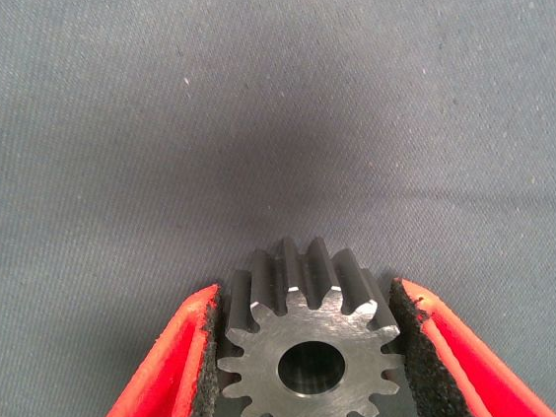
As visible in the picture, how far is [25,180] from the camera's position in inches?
3.30

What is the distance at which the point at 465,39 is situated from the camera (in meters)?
0.08

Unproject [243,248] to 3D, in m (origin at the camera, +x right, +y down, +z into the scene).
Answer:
(-0.008, 0.010, 0.093)

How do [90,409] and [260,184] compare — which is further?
[90,409]

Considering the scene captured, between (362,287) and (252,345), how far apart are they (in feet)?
0.08

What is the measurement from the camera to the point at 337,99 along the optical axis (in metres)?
0.08

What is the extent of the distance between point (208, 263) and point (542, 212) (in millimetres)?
83

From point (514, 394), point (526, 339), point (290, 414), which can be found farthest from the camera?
point (526, 339)

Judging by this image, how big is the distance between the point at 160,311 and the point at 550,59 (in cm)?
10.7

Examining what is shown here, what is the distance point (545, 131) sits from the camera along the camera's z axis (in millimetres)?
85

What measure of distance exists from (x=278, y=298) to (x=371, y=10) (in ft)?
0.20

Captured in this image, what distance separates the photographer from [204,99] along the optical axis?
0.08 m

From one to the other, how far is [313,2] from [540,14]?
0.152 ft

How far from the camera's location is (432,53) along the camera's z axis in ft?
0.26

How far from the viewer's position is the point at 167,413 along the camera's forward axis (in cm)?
6.8

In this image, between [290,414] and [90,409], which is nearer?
[290,414]

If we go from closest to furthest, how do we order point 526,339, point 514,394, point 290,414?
point 514,394
point 290,414
point 526,339

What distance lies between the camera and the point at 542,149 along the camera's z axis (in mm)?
87

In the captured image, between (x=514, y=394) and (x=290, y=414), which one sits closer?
(x=514, y=394)

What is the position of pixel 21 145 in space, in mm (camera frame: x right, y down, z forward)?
(-56, -14, 81)

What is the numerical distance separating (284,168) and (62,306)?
67 mm

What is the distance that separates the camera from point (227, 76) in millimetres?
79

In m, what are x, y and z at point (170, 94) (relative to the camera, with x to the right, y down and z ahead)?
(-0.023, -0.024, 0.080)
